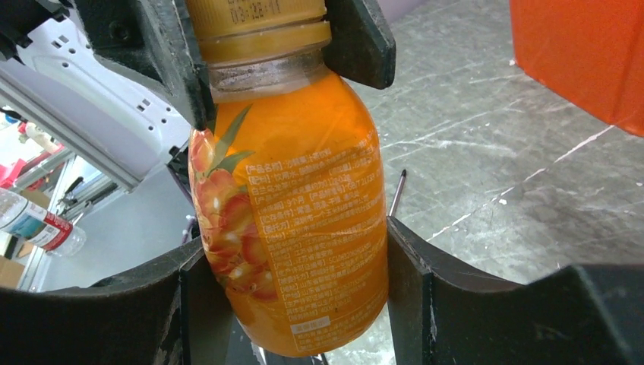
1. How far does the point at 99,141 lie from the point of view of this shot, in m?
0.686 m
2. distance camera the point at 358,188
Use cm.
9.3 cm
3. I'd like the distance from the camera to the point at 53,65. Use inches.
14.9 in
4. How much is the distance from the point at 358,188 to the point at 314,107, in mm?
25 mm
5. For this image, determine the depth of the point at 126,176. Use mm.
742 mm
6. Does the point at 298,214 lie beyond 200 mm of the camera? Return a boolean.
False
